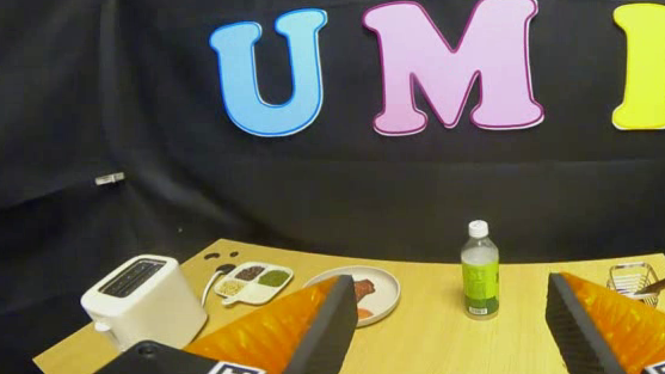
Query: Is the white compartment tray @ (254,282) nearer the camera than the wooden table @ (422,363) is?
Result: no
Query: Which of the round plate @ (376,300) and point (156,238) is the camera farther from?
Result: point (156,238)
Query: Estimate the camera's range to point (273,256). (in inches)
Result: 39.3 in
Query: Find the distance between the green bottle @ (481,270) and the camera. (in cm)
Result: 57.1 cm
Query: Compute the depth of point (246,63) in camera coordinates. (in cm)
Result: 90.7 cm
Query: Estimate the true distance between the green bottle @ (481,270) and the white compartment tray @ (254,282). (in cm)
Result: 50.1 cm
